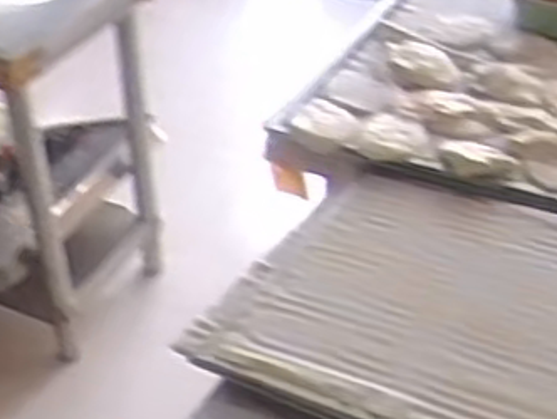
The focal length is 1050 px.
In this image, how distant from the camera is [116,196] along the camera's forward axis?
7.518 feet

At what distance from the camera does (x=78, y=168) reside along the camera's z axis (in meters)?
2.439

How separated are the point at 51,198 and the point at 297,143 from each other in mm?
802

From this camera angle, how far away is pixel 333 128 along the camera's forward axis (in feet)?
4.468

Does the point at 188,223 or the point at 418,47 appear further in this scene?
the point at 188,223

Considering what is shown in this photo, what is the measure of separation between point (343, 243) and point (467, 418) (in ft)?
0.968

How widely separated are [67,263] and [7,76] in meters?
0.536

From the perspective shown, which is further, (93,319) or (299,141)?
(93,319)

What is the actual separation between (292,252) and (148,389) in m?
1.097

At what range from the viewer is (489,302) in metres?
1.106

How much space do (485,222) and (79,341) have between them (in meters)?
1.210

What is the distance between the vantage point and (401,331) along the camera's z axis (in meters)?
1.068

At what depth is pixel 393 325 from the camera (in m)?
1.073

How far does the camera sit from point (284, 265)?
1.174 meters

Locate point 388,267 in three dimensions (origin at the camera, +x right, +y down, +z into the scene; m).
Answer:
(0.120, 0.064, 1.158)

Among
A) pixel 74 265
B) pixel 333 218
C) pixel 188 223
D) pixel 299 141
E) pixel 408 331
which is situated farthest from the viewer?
pixel 188 223

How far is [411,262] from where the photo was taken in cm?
116.3

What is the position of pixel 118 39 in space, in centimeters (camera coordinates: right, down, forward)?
(-33.3, -35.3, 219.5)

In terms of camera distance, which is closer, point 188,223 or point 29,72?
point 29,72

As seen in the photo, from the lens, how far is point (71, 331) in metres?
2.184

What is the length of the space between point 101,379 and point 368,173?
1.045 meters

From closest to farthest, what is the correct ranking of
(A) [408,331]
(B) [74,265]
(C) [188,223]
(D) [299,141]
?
(A) [408,331]
(D) [299,141]
(B) [74,265]
(C) [188,223]

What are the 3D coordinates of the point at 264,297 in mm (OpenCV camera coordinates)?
(-15, 95, 1128)
